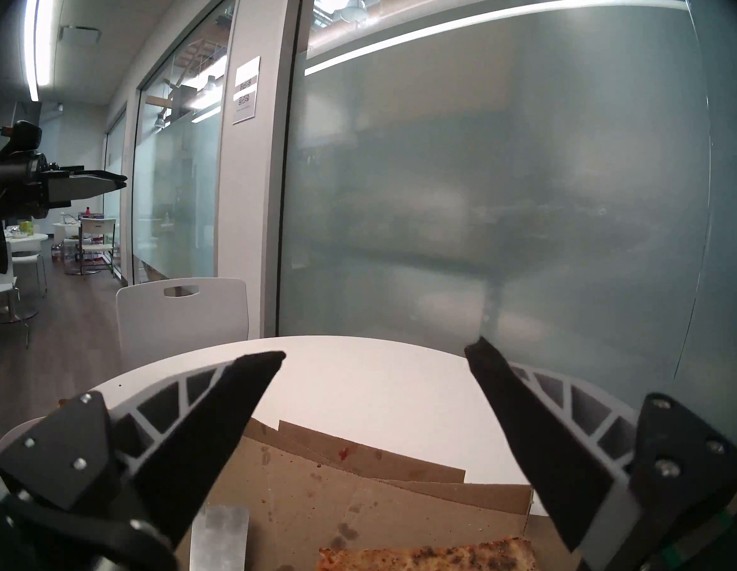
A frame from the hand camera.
The distance of pixel column 432, row 186 from the open brown pizza box near column 366, row 493 is about 76.7 centimetres.
The open brown pizza box near column 366, row 493 is at a depth of 34.0 centimetres.
From the camera's viewpoint, the closer of pixel column 384, row 206 and the speckled slice near column 433, row 567 is the speckled slice near column 433, row 567.
Between pixel column 170, row 8 and pixel column 341, row 219, the one more in the foreground is pixel column 341, row 219.
The depth at pixel column 412, row 263 is 93.6 centimetres.
Along the camera's viewing axis, pixel column 432, row 186 is 86.5 centimetres out.
